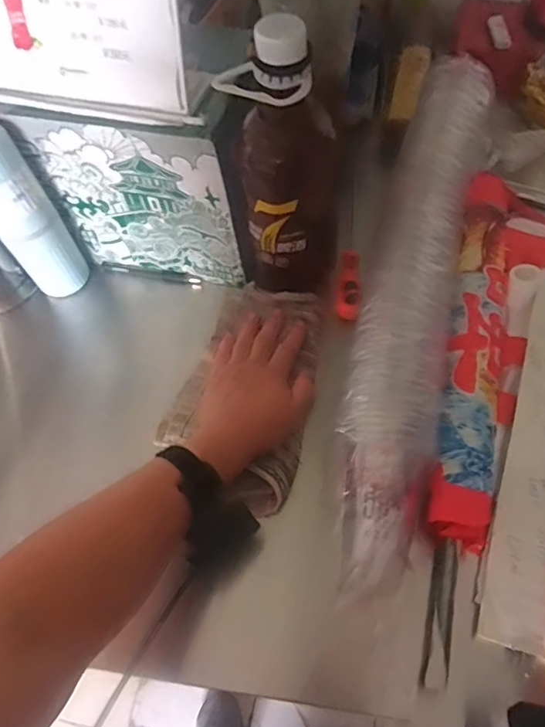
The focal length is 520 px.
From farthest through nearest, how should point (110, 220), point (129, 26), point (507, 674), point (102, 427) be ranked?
point (102, 427)
point (110, 220)
point (129, 26)
point (507, 674)

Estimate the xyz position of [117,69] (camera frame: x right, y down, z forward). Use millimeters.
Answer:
(-138, -262, 502)

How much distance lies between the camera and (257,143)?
1.587ft

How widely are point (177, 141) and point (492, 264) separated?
1.158ft

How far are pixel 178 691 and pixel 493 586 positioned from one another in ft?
3.389

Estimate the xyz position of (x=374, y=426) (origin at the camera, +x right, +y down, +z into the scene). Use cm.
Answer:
(9.1, 5.7, 45.2)

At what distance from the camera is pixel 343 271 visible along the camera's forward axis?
2.071 feet

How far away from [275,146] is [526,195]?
373mm

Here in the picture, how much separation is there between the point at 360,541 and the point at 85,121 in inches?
17.87

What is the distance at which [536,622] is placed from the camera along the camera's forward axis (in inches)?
15.89

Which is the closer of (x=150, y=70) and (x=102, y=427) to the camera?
(x=150, y=70)

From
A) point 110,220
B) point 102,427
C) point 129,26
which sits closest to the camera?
point 129,26

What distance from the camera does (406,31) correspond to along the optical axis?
816 mm

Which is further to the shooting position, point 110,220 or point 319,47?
point 110,220

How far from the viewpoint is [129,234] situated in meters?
0.630

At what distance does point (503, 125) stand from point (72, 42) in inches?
21.15

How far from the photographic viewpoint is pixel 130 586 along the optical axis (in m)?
0.353

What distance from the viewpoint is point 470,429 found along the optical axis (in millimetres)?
467

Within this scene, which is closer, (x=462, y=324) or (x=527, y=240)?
(x=462, y=324)

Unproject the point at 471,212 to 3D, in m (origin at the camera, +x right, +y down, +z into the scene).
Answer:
(0.234, -0.175, 0.611)

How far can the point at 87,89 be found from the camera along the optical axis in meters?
0.525

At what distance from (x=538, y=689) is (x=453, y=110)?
60.8 cm

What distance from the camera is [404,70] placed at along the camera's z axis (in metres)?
0.750
